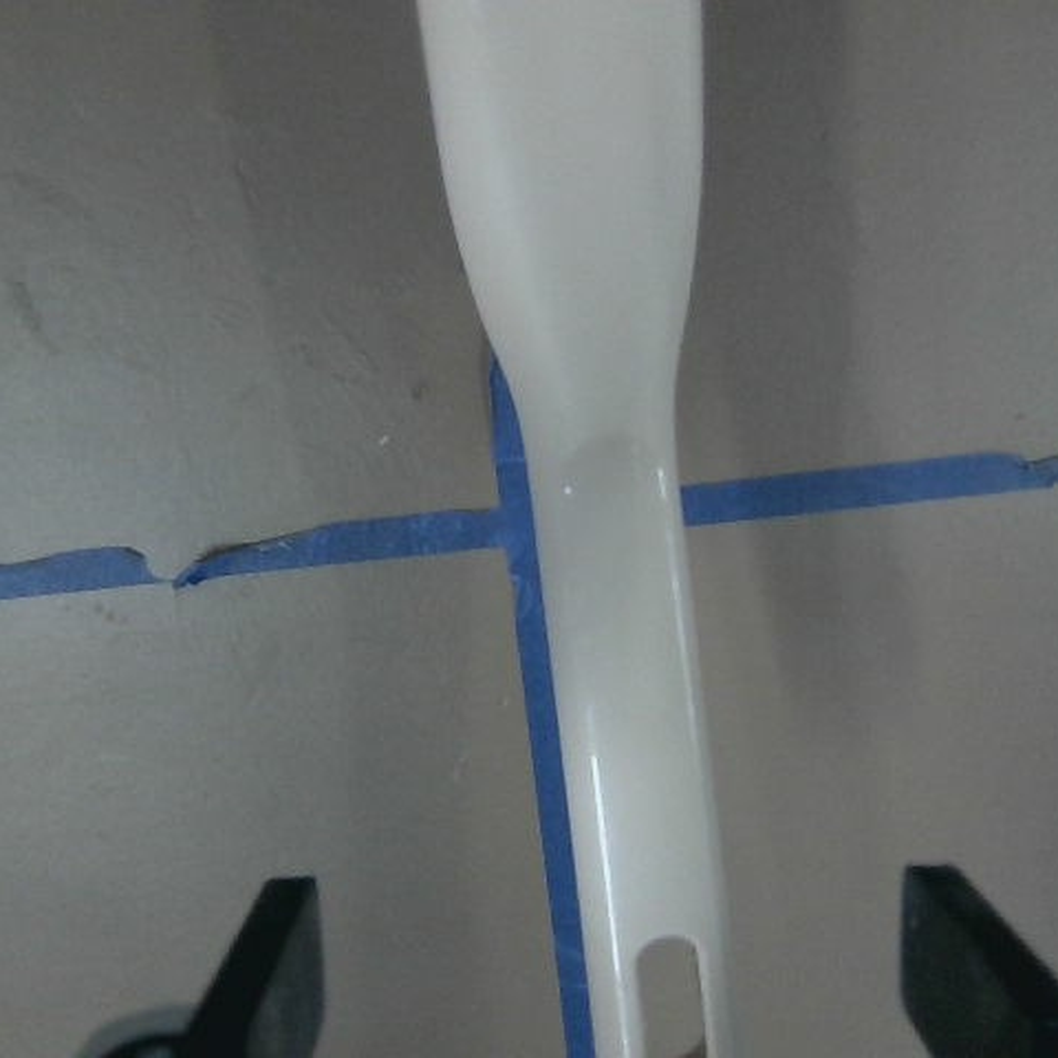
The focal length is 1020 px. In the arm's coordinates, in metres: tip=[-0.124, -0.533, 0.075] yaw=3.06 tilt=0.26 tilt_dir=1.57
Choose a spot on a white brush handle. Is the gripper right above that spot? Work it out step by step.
White brush handle: pixel (565, 100)
Going straight down, the gripper lands at: (604, 894)
Offset right in the image ≈ -0.005 m
Offset up in the image ≈ 0.117 m
Image right, in the arm's axes = (cos(yaw), sin(yaw)) = (cos(3.06), sin(3.06)) = (-0.997, 0.082)
Image up, in the arm's axes = (-sin(yaw), cos(yaw)) = (-0.082, -0.997)
Move = offset right · image right + offset up · image up = -0.005 · (-0.997, 0.082) + 0.117 · (-0.082, -0.997) = (-0.005, -0.117) m
New position = tip + move = (-0.124, -0.533) + (-0.005, -0.117) = (-0.129, -0.650) m
Distance to move = √((-0.005)² + (-0.117)²) = 0.117 m
Lined up (within 0.02 m)? 0.117 ≥ 0.02, so no
